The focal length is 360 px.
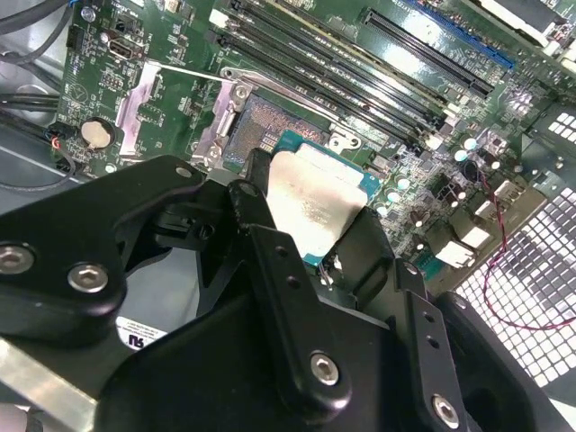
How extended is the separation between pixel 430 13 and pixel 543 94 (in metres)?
0.091

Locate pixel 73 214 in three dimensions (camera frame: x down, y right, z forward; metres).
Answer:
(0.000, -0.043, 0.071)

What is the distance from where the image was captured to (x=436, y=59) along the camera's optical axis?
0.689 ft

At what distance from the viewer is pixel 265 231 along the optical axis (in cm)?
9.1

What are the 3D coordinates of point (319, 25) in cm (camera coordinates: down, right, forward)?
(-11.1, 2.0, 20.8)

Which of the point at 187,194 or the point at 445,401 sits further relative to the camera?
the point at 187,194

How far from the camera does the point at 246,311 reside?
0.076 m

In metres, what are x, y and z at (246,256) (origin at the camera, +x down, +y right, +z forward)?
(0.010, -0.010, 0.087)

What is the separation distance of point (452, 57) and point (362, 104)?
59 millimetres

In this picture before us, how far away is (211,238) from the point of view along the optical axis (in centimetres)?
10.7

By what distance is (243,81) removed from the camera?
22.4 centimetres

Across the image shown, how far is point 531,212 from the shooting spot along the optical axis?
22.7 cm

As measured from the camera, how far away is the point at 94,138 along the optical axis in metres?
0.247

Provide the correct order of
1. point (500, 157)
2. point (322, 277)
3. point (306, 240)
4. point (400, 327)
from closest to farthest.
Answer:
point (400, 327) → point (306, 240) → point (500, 157) → point (322, 277)

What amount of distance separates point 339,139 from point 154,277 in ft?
0.500

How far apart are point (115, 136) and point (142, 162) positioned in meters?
0.178

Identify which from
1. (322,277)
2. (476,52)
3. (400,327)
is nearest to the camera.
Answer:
(400,327)

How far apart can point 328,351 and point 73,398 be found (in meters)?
0.042

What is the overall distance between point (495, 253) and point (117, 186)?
0.806 feet

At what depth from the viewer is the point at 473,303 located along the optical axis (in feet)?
0.792

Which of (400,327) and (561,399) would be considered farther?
(561,399)

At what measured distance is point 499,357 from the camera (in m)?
0.093

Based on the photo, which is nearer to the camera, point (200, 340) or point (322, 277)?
point (200, 340)
